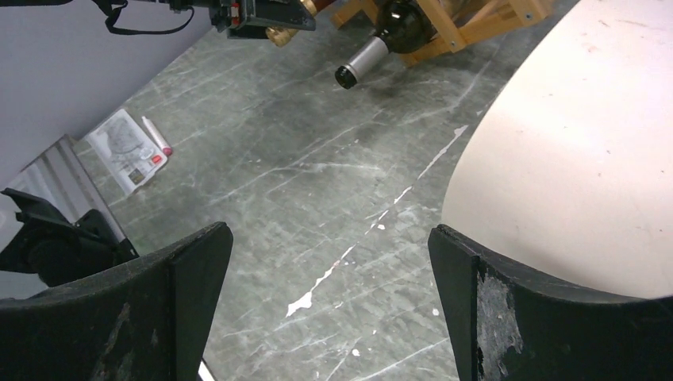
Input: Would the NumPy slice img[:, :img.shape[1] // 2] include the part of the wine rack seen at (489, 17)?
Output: No.
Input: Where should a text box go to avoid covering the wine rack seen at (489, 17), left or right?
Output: Left.
